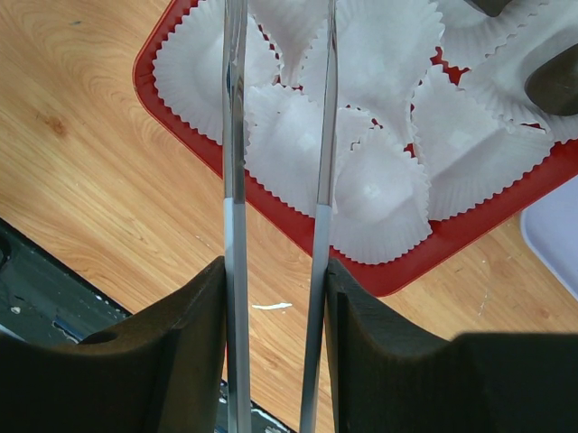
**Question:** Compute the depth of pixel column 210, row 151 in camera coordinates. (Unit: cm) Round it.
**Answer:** 21 centimeters

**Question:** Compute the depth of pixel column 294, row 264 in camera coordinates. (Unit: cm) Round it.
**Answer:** 30 centimeters

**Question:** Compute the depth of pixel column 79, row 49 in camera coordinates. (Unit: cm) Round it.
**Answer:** 25 centimeters

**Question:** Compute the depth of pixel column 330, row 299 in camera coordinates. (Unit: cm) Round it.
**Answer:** 11 centimeters

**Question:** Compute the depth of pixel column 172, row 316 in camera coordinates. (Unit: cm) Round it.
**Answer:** 9 centimeters

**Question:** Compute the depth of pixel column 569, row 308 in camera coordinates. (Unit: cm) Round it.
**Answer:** 27 centimeters

